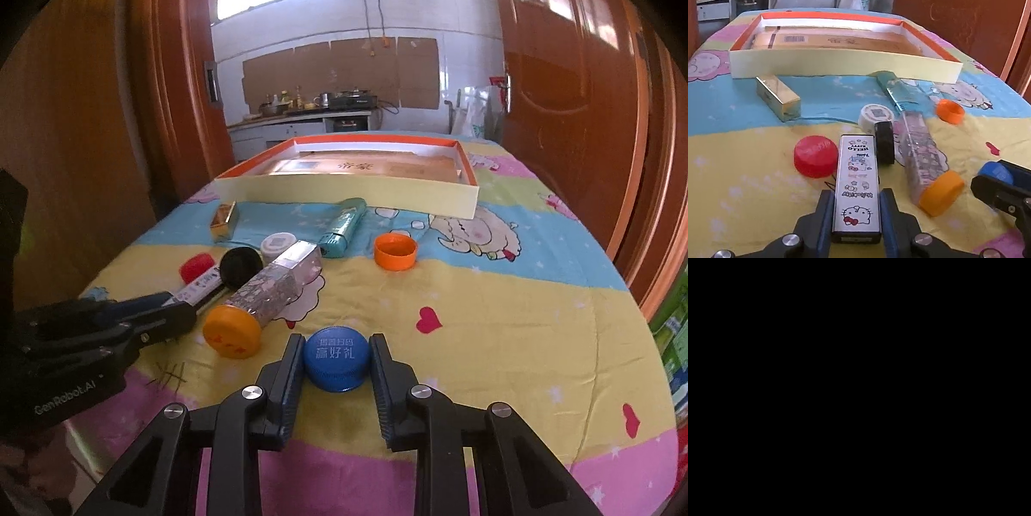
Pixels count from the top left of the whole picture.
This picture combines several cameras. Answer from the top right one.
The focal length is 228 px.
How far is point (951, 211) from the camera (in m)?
0.136
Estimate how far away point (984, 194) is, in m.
0.139
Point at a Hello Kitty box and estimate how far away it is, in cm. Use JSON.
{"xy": [857, 188], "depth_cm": 12.1}
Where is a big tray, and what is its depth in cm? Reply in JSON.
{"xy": [841, 63], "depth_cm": 24.8}
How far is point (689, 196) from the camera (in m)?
0.111
